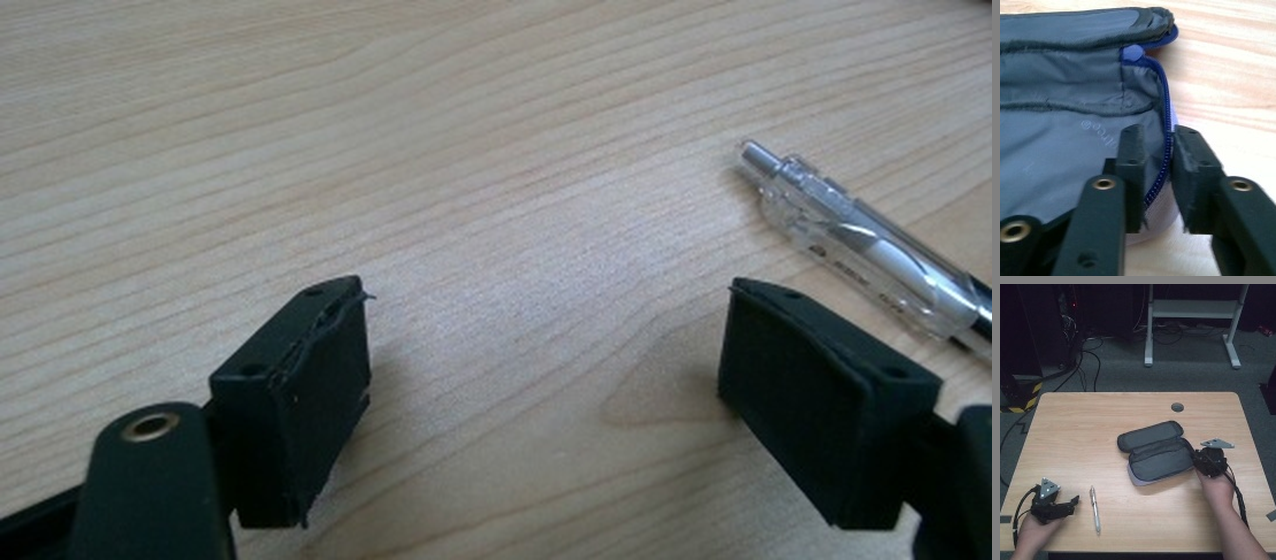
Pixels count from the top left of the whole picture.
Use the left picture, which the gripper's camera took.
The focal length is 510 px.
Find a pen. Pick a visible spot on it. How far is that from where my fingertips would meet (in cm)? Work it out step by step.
Where the fingertips would meet: pixel (539, 314), depth: about 11.4 cm
Pen: pixel (857, 245), depth: about 11.2 cm
Ahead = object depth - fingertip depth = 11.2 - 11.4 = -0.2 cm
Right of the fingertips: about 7.1 cm
Down from the fingertips: about -1.5 cm
Total distance = sqrt(ahead^2 + right^2 + down^2) = sqrt((-0.2)^2 + 7.1^2 + (-1.5)^2) = 7.3 cm
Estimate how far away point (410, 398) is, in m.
0.103
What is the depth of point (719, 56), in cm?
15.5
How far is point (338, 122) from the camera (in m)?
0.140
